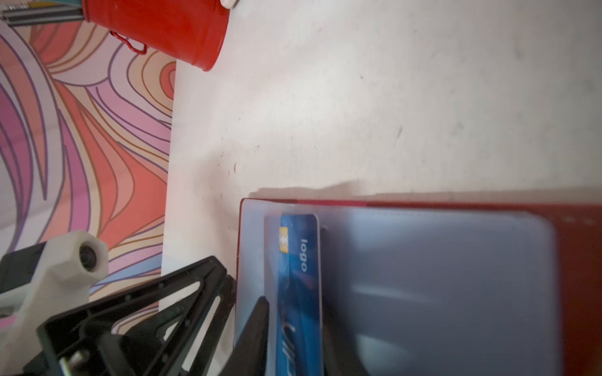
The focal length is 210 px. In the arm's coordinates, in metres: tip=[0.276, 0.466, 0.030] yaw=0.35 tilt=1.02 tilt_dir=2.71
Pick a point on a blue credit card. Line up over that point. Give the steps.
Blue credit card: at (301, 248)
Going straight down, the gripper lands at: (292, 308)
Offset right in the image: about 0.012 m
Offset up in the image: about 0.025 m
Image right, in the arm's axes = (cos(yaw), sin(yaw)) = (cos(0.35), sin(0.35)) = (0.939, 0.343)
Image up, in the arm's axes = (-sin(yaw), cos(yaw)) = (-0.343, 0.939)
Move = offset right * image right + offset up * image up = 0.012 * (0.939, 0.343) + 0.025 * (-0.343, 0.939) = (0.003, 0.028) m
Goal = tip + move = (0.276, 0.466) + (0.003, 0.028) = (0.279, 0.494) m
Distance to move = sqrt(0.003^2 + 0.028^2) = 0.028 m
Already lined up (within 0.02 m)? 0.028 >= 0.02, so no
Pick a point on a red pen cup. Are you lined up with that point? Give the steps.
Red pen cup: at (170, 28)
Going straight down, the gripper lands at: (292, 308)
Offset right in the image: about -0.143 m
Offset up in the image: about 0.218 m
Image right, in the arm's axes = (cos(yaw), sin(yaw)) = (cos(0.35), sin(0.35)) = (0.939, 0.343)
Image up, in the arm's axes = (-sin(yaw), cos(yaw)) = (-0.343, 0.939)
Move = offset right * image right + offset up * image up = -0.143 * (0.939, 0.343) + 0.218 * (-0.343, 0.939) = (-0.209, 0.156) m
Goal = tip + move = (0.276, 0.466) + (-0.209, 0.156) = (0.067, 0.622) m
Distance to move = sqrt((-0.209)^2 + 0.156^2) = 0.261 m
Lined up (within 0.02 m)? 0.261 >= 0.02, so no
